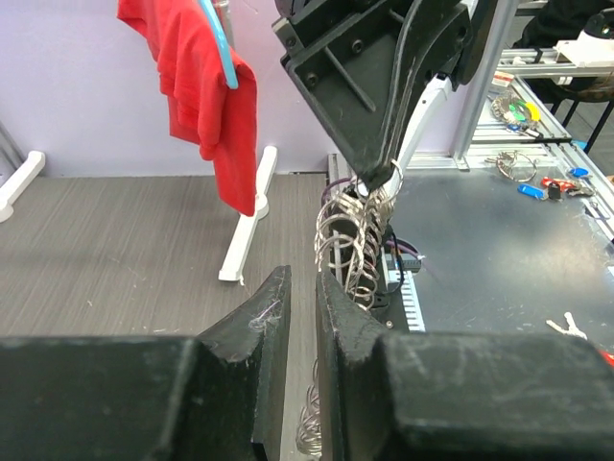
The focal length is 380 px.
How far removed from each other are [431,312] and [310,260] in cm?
21.6

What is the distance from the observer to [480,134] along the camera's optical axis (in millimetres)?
912

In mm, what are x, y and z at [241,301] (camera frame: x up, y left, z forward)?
(-111, 106, 607)

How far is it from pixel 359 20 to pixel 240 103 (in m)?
0.28

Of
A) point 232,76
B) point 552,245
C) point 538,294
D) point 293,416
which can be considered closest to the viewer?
point 232,76

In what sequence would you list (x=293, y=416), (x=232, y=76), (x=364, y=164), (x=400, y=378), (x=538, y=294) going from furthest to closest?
(x=538, y=294), (x=293, y=416), (x=232, y=76), (x=364, y=164), (x=400, y=378)

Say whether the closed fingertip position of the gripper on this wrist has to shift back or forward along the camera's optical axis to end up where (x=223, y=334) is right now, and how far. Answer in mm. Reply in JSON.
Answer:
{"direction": "back", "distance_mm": 69}

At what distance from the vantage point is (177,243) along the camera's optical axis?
0.69 m

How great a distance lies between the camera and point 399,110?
181mm

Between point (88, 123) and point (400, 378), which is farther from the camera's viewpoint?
point (88, 123)

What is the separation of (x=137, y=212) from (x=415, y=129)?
0.55 metres

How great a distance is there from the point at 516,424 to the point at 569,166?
0.99 metres

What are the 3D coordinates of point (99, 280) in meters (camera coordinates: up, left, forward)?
(-0.083, 0.355, 0.637)

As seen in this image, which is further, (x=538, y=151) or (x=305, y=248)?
(x=538, y=151)

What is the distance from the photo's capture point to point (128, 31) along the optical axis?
0.67 m

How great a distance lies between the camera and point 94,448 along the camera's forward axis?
0.03 metres

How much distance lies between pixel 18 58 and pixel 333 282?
0.88m

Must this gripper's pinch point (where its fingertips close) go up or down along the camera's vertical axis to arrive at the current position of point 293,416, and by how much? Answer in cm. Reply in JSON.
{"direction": "down", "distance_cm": 22.2}

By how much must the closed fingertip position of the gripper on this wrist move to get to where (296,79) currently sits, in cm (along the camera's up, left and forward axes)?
(9.7, 0.3, 4.8)

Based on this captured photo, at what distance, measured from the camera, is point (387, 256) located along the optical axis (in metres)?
0.66

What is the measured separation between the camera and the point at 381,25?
19.8 centimetres

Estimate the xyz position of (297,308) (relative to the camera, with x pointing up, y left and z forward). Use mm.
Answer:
(-121, 15, 595)

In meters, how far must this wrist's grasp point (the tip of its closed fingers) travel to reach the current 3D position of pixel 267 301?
0.04

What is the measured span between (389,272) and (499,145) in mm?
484

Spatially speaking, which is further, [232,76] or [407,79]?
[232,76]

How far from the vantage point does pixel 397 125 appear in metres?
0.18

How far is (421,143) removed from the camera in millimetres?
848
